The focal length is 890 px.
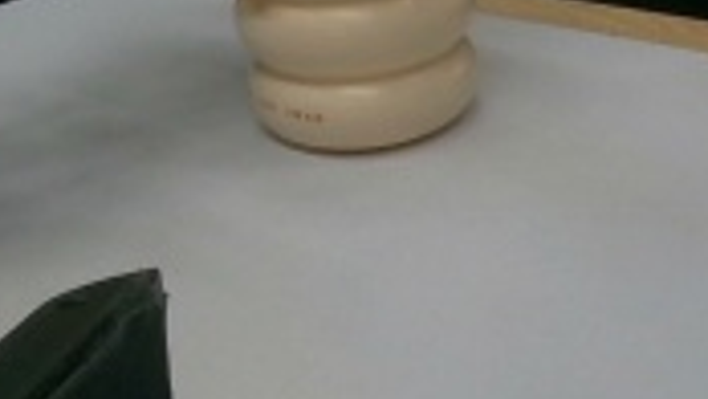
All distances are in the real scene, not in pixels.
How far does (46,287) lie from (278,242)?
0.271 feet

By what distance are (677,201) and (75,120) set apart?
0.944ft

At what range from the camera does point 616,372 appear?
243 mm

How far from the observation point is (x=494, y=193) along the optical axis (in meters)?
0.338

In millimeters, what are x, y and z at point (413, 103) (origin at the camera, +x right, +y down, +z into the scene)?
(25, -38, 366)

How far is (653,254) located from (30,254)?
0.742ft

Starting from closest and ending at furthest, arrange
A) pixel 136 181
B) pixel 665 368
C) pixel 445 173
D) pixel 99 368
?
pixel 99 368 < pixel 665 368 < pixel 445 173 < pixel 136 181

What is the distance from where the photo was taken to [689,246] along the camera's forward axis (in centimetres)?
29.2

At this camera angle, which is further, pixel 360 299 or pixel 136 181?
pixel 136 181

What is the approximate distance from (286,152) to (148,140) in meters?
0.070

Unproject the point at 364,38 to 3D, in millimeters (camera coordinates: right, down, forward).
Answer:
(5, -61, 349)

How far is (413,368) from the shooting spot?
25.7 centimetres

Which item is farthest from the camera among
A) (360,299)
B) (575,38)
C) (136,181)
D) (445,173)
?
(575,38)

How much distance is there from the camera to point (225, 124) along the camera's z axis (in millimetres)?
422

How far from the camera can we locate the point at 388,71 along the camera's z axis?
359 mm

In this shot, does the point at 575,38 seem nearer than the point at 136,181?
No

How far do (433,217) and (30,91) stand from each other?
26.2cm

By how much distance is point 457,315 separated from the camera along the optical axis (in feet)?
0.906

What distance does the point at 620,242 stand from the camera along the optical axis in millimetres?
299

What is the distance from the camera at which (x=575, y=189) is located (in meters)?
0.333

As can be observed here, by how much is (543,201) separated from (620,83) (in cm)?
11.3

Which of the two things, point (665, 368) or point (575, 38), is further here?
point (575, 38)

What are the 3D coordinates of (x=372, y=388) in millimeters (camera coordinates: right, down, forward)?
(6, 55, 251)
